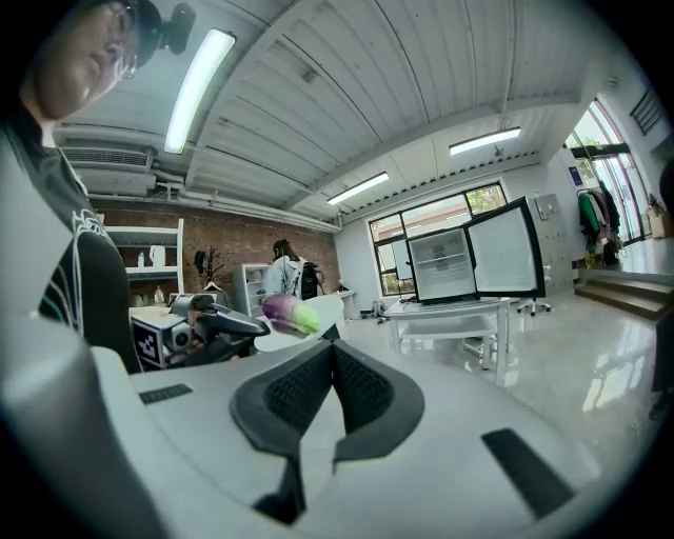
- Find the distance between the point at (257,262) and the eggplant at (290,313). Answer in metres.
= 2.92
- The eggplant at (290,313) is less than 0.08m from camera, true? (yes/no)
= no
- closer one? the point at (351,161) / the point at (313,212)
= point at (351,161)
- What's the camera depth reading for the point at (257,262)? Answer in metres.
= 2.75
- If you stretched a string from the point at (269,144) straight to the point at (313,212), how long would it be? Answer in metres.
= 2.28
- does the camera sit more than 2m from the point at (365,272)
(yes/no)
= yes
